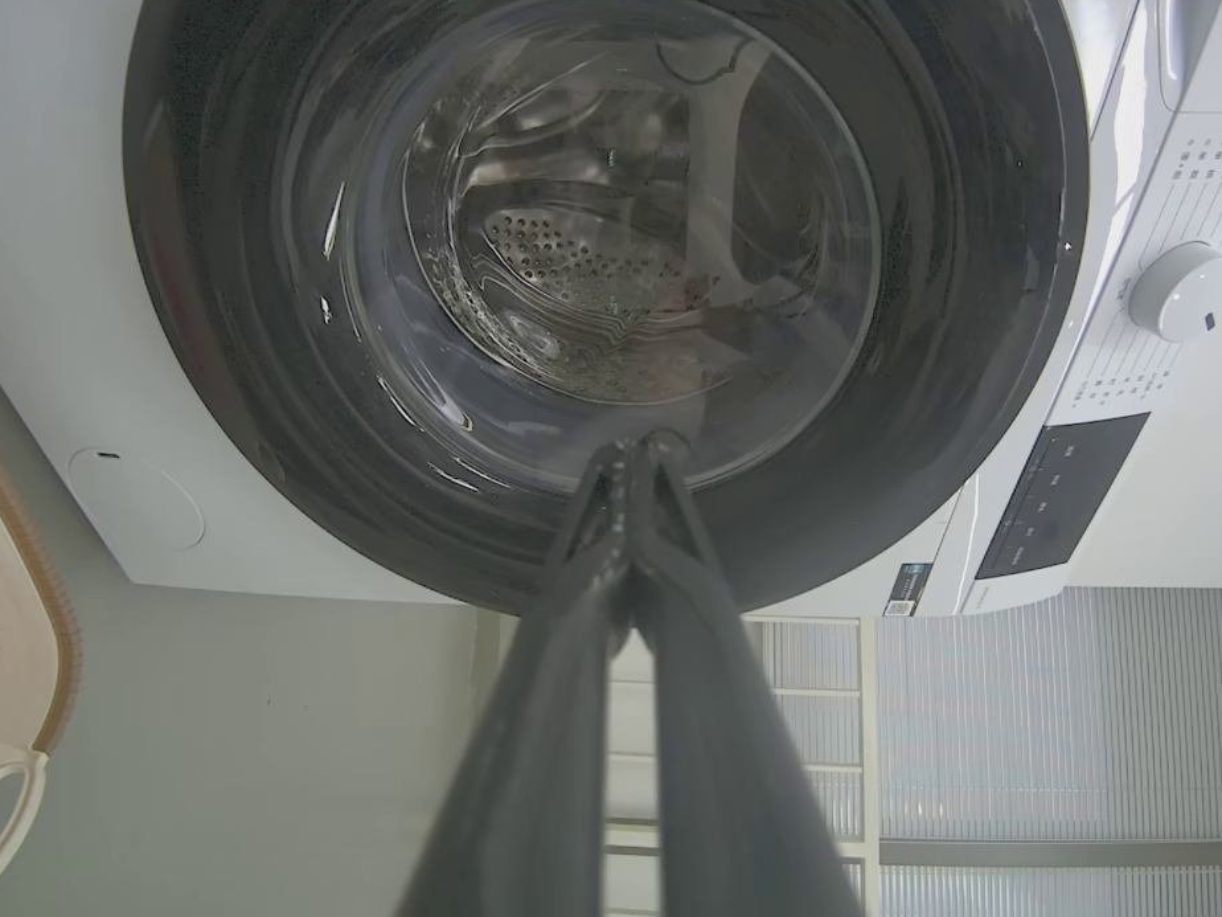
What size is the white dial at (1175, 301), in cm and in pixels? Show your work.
Actual span ≈ 5.7 cm
Opposite edges: (1158, 337), (1205, 243)
Span in pixels = √((1205 - 1158)² + (337 - 243)²) = 105 px
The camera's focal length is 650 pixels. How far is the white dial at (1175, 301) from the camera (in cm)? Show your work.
Depth = focal length · actual span / span in pixels = 650 · 5.7 / 105 = 35.3 cm
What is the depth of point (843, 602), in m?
0.536
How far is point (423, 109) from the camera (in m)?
0.347
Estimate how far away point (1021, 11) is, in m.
0.269
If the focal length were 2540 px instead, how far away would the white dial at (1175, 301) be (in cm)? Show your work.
Depth = focal length · actual span / span in pixels = 2540 · 5.7 / 105 = 137.9 cm
